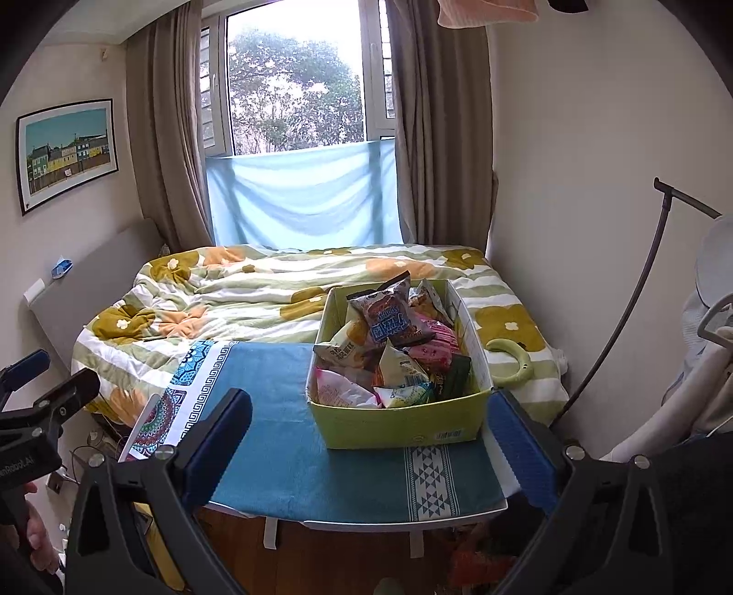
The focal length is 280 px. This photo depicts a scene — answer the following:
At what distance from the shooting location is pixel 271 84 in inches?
49.04

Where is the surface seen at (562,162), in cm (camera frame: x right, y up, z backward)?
(69.6, 53.6, -72.8)

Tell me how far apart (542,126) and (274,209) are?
1.557 meters

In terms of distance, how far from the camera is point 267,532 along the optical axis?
2.503 feet

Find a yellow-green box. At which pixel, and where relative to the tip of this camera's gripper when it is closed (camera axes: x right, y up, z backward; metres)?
(399, 426), offset (0.041, -0.117, -0.227)

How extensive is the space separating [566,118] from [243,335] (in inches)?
55.22

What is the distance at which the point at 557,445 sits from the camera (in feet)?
0.235

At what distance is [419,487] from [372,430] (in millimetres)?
116

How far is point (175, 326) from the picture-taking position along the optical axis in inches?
40.51

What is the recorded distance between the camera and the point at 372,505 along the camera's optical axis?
1.099 ft

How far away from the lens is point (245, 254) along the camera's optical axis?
1463 millimetres

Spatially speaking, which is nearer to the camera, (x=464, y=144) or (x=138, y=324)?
(x=138, y=324)

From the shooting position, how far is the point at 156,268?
3.840 ft

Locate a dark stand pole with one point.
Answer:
[644,274]

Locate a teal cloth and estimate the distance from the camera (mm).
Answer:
(293, 440), 443 mm

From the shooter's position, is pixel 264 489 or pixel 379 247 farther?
pixel 379 247

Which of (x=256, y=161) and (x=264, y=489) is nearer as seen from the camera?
(x=264, y=489)

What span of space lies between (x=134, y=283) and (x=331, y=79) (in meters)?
1.576

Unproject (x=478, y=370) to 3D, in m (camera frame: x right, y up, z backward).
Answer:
(0.166, -0.089, -0.396)

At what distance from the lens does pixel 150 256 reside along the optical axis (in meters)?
1.360
